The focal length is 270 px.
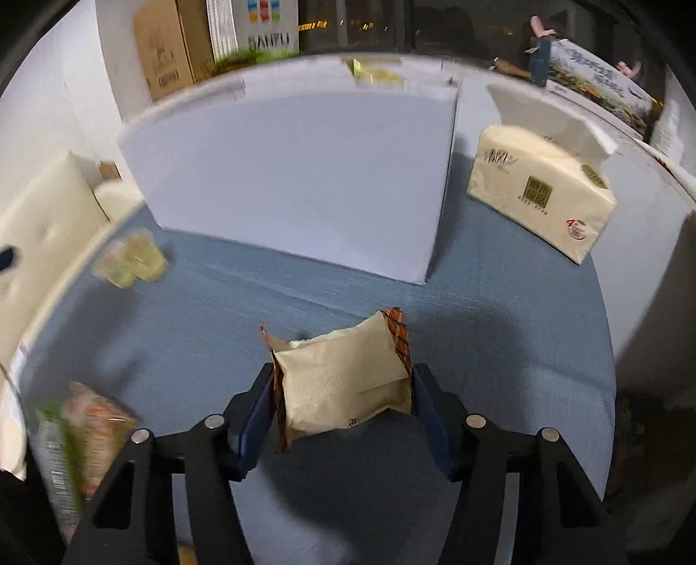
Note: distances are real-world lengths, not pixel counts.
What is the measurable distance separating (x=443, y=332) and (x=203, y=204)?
20.1 cm

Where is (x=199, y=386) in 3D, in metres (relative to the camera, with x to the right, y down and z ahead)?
(-0.087, 0.052, 0.140)

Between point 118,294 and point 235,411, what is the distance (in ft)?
0.709

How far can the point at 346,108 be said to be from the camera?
0.309 feet

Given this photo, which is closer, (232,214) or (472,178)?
(232,214)

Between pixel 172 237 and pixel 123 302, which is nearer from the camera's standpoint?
pixel 123 302

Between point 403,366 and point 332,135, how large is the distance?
0.366 ft

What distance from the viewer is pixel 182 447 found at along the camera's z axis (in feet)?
0.210

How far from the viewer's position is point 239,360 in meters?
0.149

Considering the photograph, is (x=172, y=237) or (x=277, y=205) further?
(x=172, y=237)

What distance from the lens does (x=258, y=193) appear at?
0.156 m

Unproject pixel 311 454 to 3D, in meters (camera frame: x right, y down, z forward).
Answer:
(-0.016, 0.076, 0.116)

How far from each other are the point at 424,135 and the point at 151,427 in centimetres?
21.7

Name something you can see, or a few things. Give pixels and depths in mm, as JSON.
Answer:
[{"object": "white box", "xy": [296, 173], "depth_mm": 134}, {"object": "tissue pack", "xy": [543, 191], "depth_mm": 164}, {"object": "beige snack packet", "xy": [343, 383], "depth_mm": 107}]

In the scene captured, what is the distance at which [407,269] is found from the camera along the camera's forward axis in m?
0.164

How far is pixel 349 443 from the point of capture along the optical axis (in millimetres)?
119

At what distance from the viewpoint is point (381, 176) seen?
0.386 ft

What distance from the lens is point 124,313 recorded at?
0.581 feet
